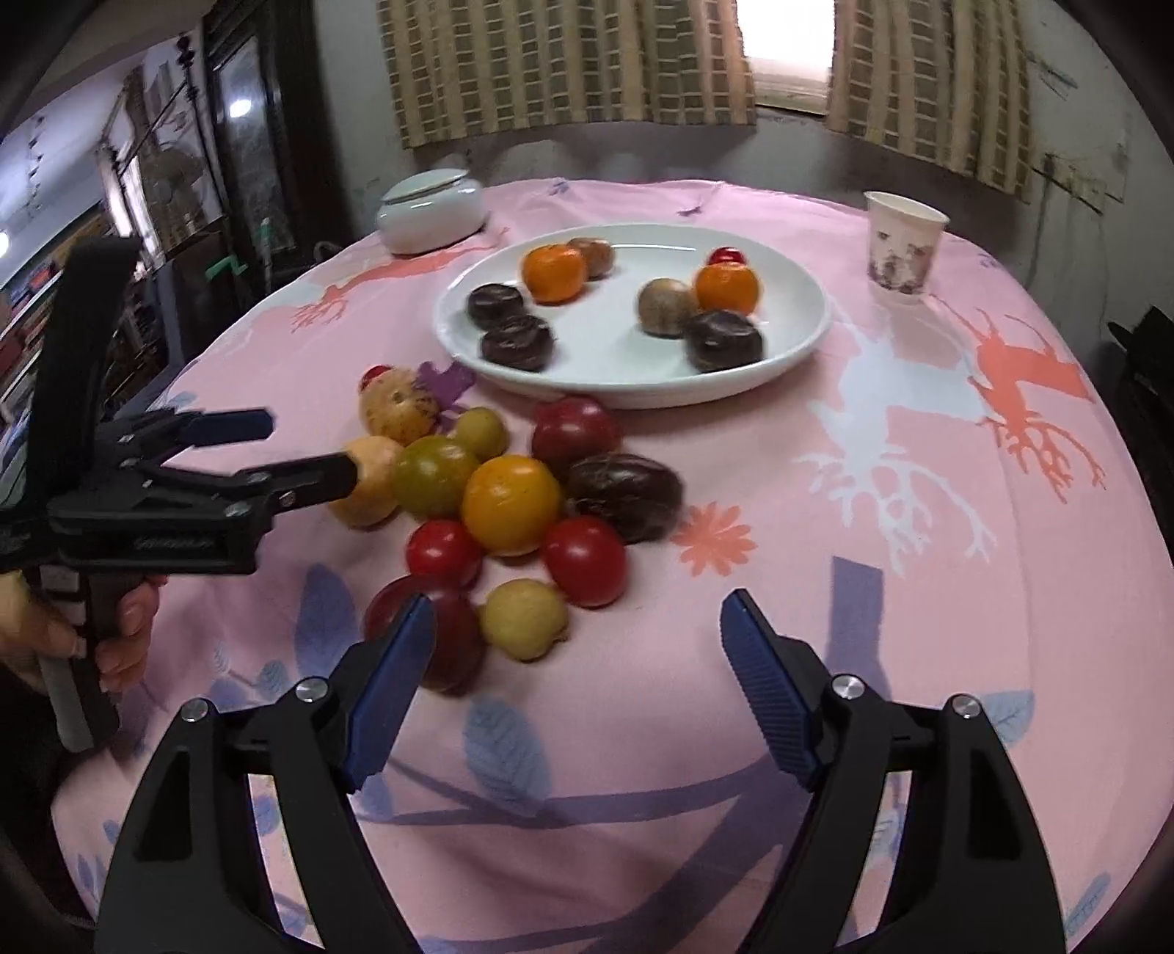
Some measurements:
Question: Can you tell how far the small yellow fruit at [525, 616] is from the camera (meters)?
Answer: 0.139 m, roughly.

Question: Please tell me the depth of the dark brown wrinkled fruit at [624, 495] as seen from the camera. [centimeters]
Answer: Looks like 15.3 cm.

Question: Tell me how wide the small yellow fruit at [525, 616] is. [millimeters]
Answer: The small yellow fruit at [525, 616]: about 29 mm.

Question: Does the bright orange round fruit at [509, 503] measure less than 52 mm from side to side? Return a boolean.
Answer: True

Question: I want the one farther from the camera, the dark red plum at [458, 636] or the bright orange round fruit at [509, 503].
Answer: The farther one is the bright orange round fruit.

